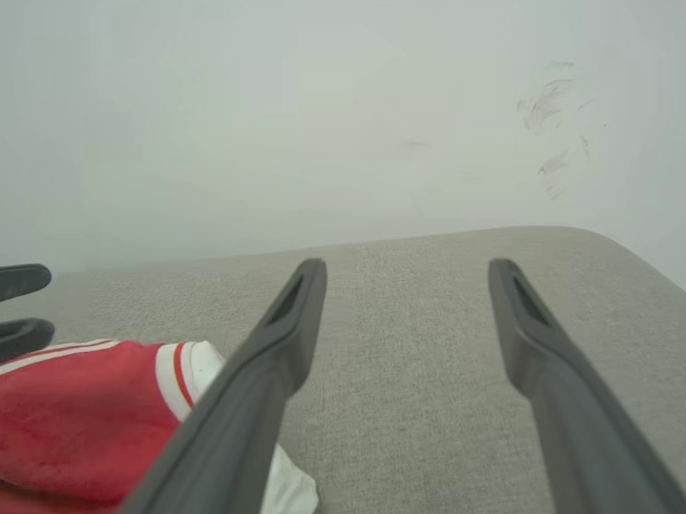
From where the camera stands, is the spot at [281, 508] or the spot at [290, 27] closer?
spot at [281, 508]

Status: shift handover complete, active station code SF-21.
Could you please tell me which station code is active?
Station code SF-21

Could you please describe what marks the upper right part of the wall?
There are some faint, dark smudges and scuffs on it.

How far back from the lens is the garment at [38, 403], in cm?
23.3

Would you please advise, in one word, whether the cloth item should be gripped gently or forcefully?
Gently

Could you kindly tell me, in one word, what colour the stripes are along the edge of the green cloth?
Red-and-white; the cloth is actually red.

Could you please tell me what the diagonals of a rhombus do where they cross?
They bisect each other at right angles.

